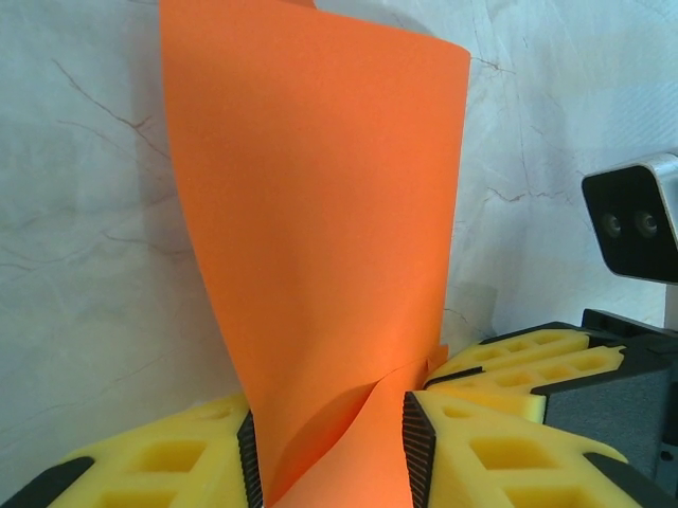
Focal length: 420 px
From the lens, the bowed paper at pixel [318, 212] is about 103 mm away.
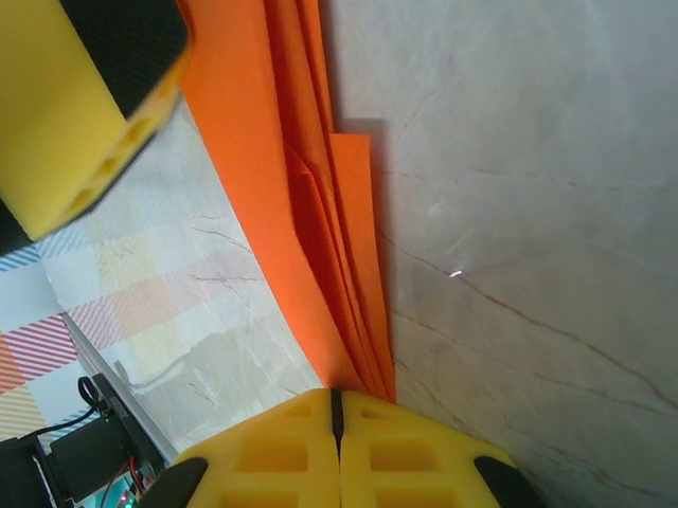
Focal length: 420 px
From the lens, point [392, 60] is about 56 mm away.
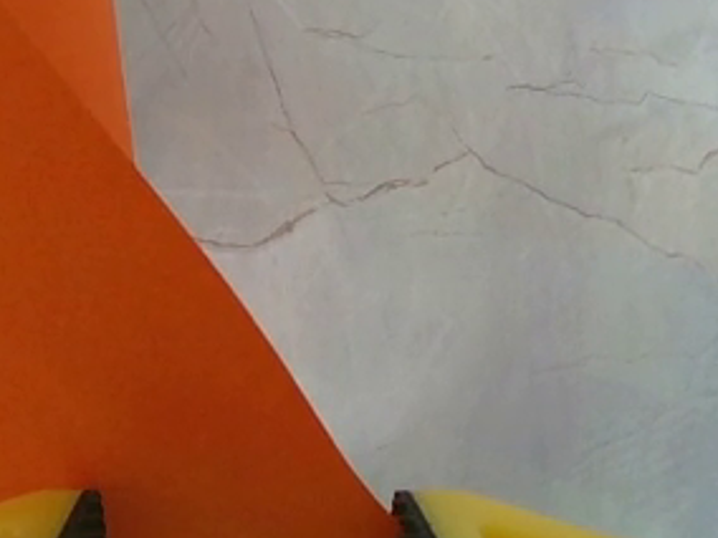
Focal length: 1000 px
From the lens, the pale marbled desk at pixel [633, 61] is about 220 mm away.
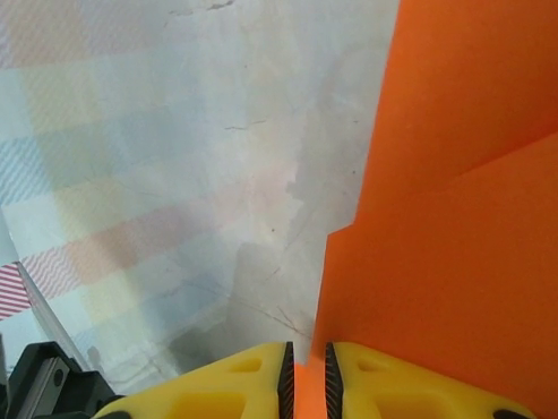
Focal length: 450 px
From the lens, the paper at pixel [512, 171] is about 54 mm away.
